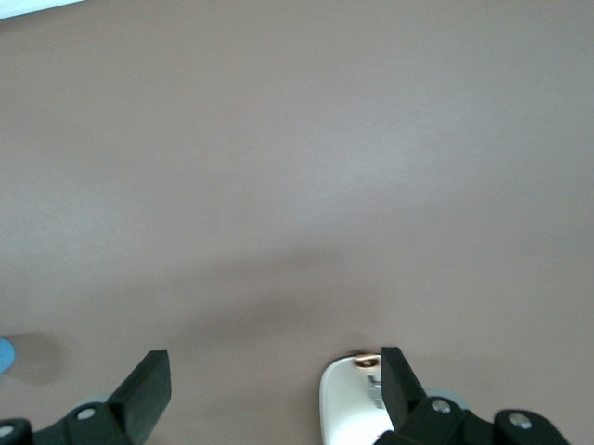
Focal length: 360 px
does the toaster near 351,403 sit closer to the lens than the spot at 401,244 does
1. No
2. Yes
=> 2. Yes
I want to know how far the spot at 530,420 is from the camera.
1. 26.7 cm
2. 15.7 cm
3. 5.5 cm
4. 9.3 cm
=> 4. 9.3 cm
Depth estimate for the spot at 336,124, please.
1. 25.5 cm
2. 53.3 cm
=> 2. 53.3 cm
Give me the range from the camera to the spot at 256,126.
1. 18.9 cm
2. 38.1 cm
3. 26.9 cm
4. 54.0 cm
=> 4. 54.0 cm
